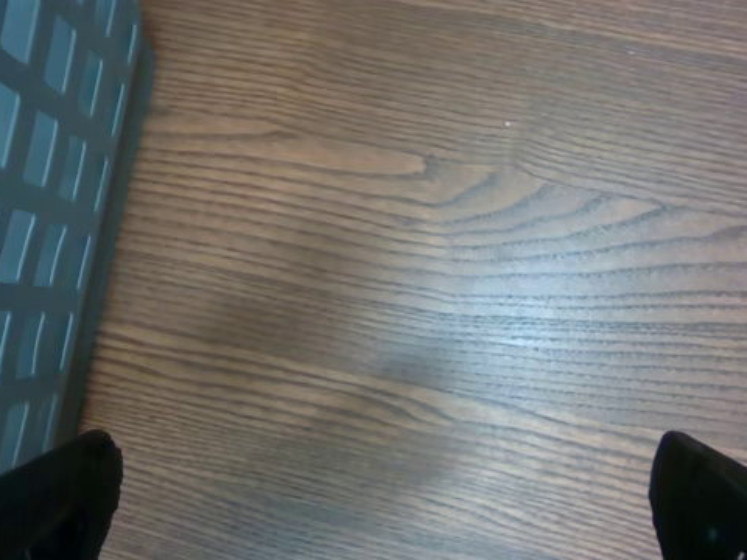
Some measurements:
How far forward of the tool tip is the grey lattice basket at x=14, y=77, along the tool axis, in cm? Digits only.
10.4

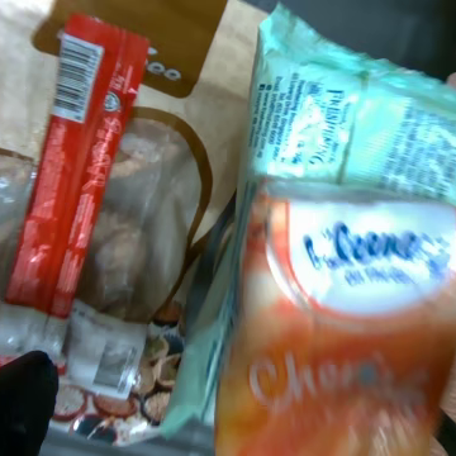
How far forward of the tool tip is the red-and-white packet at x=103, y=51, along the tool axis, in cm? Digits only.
11.2

